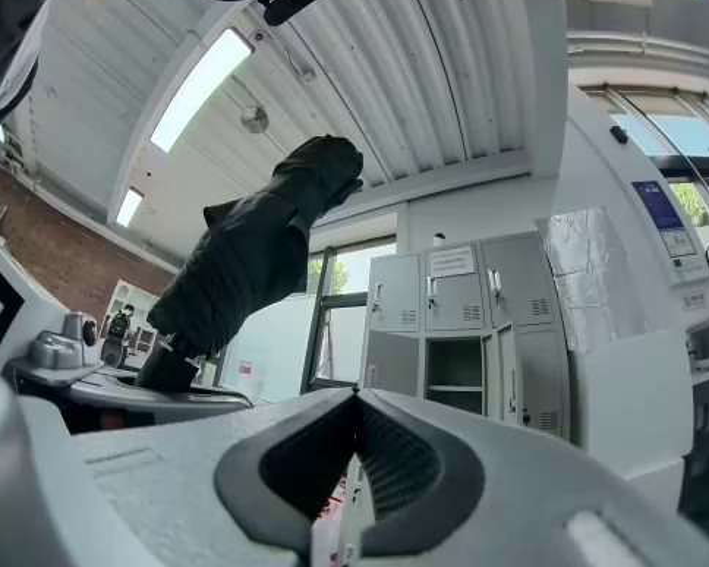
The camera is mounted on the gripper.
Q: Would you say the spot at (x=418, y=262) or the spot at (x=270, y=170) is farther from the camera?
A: the spot at (x=270, y=170)
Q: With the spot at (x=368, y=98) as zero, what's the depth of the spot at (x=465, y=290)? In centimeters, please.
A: about -36 centimeters
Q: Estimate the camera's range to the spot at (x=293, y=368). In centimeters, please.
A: about 215 centimeters
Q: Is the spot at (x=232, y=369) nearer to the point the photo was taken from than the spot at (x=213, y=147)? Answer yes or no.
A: no
